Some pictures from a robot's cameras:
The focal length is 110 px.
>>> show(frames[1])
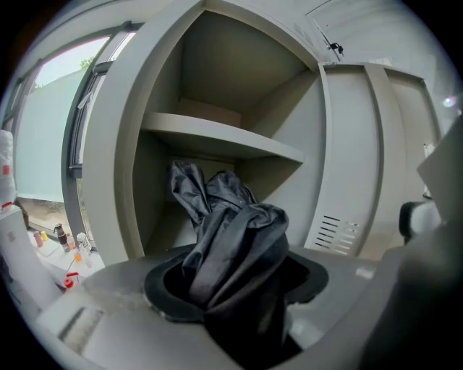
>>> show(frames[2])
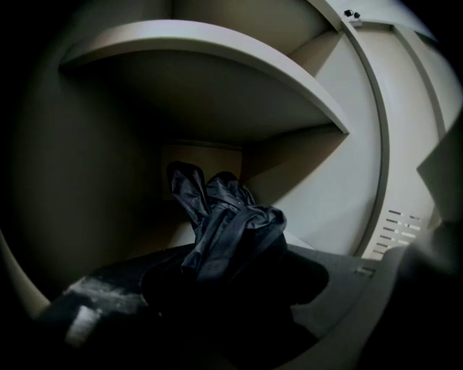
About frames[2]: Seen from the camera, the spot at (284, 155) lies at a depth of 0.229 m.
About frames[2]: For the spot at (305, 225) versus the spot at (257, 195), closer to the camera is the spot at (305, 225).
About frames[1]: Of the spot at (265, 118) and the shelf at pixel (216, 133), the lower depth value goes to the shelf at pixel (216, 133).
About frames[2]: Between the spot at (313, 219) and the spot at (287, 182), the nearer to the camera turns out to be the spot at (313, 219).
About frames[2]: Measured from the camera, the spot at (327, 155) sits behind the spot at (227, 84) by 0.053 m.
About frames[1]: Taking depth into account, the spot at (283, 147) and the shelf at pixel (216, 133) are 0.119 m apart.
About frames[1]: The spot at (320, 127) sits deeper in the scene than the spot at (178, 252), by 0.089 m.
